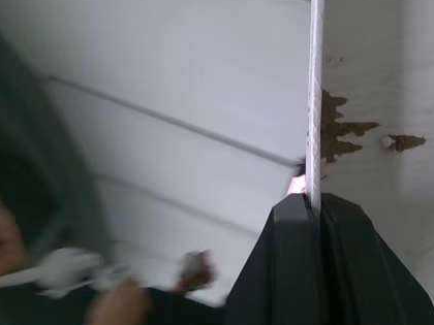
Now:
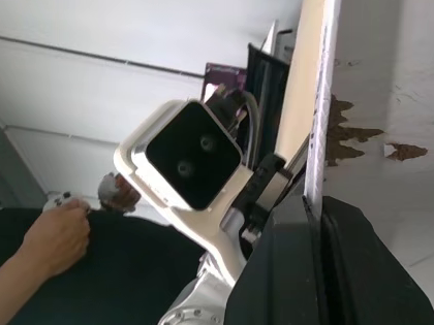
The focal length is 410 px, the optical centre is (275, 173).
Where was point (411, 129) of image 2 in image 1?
moved
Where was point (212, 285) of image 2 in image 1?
out of view
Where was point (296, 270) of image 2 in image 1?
on the gripper
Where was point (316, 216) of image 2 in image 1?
on the gripper
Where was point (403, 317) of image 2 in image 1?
on the gripper
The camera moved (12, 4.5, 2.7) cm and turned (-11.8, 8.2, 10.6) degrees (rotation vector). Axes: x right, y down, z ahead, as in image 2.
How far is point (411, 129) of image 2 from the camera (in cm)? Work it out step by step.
In image 1: it moved, so can't triangulate
Depth ≈ 12.4 cm
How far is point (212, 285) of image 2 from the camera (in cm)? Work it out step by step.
In image 1: out of view, so can't triangulate
Depth ≈ 26.3 cm
